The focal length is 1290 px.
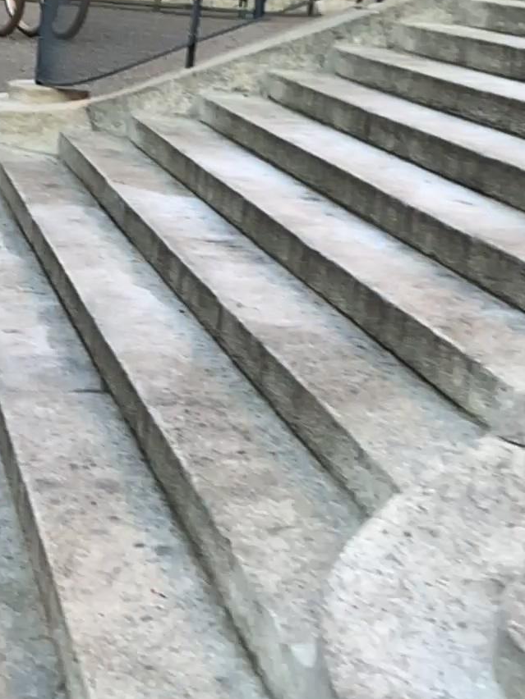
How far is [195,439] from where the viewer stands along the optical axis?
3069 millimetres

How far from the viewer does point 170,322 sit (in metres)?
3.93

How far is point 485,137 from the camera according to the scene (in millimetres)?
4581

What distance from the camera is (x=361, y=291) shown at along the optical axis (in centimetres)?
366

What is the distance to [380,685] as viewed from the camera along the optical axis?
1.81 meters

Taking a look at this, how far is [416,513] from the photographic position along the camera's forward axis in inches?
90.2

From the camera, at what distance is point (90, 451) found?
10.7 ft

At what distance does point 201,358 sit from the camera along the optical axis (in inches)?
143

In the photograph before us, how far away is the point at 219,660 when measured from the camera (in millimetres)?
2414
